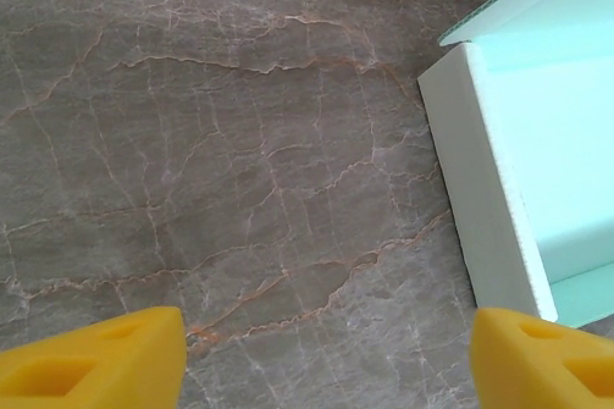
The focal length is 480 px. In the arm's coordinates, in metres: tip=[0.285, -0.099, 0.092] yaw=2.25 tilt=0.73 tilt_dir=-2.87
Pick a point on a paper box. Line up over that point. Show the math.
Paper box: pixel (584, 164)
Where the gripper would land: (252, 296)
Offset right in the image ≈ 0.154 m
Offset up in the image ≈ 0.053 m
Image right, in the arm's axes = (cos(yaw), sin(yaw)) = (cos(2.25), sin(2.25)) = (-0.628, 0.778)
Image up, in the arm's axes = (-sin(yaw), cos(yaw)) = (-0.778, -0.628)
Move = offset right · image right + offset up · image up = 0.154 · (-0.628, 0.778) + 0.053 · (-0.778, -0.628) = (-0.138, 0.087) m
Goal = tip + move = (0.285, -0.099) + (-0.138, 0.087) = (0.147, -0.012) m
Length of the move = √((-0.138)² + 0.087²) = 0.163 m
Lined up before moving (within 0.02 m)? 0.163 ≥ 0.02, so no
